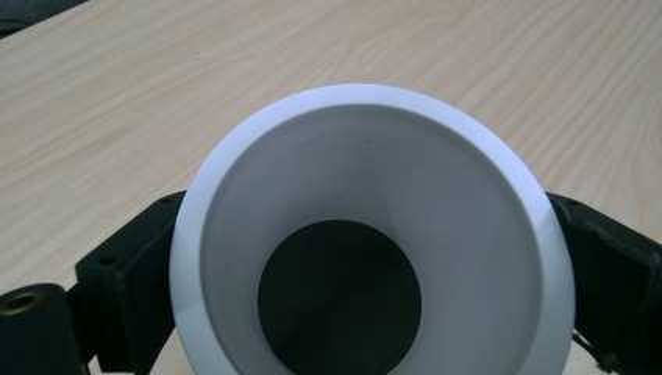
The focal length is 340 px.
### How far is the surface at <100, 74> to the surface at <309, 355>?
21.1 centimeters

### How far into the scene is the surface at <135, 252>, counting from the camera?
6.4 centimeters

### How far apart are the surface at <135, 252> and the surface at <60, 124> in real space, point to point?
18.4 centimeters

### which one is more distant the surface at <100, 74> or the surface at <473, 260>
the surface at <100, 74>

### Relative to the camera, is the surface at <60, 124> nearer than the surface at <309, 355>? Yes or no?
no

